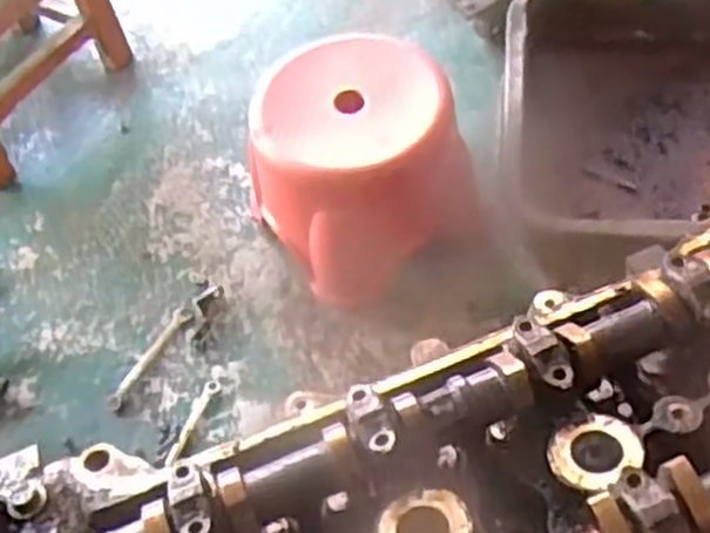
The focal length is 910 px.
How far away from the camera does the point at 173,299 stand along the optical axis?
3.607 ft

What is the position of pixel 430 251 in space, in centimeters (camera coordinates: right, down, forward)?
(8.8, -1.7, 105.8)

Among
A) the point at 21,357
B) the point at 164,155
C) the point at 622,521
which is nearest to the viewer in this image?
the point at 622,521

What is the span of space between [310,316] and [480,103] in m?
0.373

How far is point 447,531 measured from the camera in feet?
1.300

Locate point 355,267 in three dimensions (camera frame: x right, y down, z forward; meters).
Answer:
(0.000, 0.001, 1.040)

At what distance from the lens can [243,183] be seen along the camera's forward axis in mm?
1186

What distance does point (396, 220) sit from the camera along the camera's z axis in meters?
1.031

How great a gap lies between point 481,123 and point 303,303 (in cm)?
34.7

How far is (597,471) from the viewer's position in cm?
41.0

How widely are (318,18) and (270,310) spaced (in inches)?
17.73

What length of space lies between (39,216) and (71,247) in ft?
0.235

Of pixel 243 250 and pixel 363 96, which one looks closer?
pixel 363 96

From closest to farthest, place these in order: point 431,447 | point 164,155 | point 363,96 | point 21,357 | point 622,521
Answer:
point 622,521 → point 431,447 → point 363,96 → point 21,357 → point 164,155

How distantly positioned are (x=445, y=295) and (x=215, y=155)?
0.375m

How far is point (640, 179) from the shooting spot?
1.149m

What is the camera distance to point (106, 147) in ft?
4.148

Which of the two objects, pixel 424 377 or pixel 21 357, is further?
pixel 21 357

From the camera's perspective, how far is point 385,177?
39.23 inches

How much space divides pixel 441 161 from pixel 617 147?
274 mm

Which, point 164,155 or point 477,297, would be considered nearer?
point 477,297

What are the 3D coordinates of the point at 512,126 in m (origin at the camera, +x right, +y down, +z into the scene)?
(0.185, -0.165, 1.063)

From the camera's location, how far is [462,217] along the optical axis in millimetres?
1055
